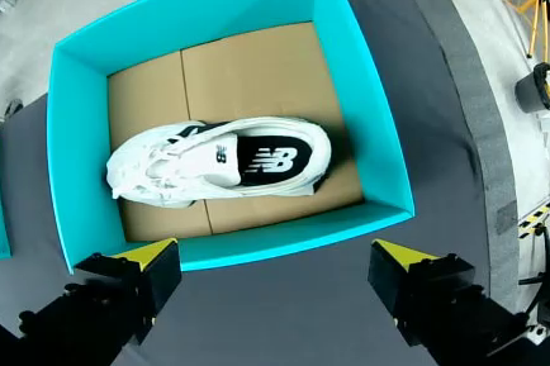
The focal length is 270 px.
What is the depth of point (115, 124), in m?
0.369
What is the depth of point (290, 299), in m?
0.333
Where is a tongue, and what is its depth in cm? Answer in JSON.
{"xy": [212, 161], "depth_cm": 26.3}
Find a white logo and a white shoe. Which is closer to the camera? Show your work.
White logo: at (276, 161), depth ≈ 30.6 cm
White shoe: at (172, 165), depth ≈ 27.1 cm
Compare the depths: 27.1 < 30.6
Closer to the camera: white shoe
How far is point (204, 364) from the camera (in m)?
0.320
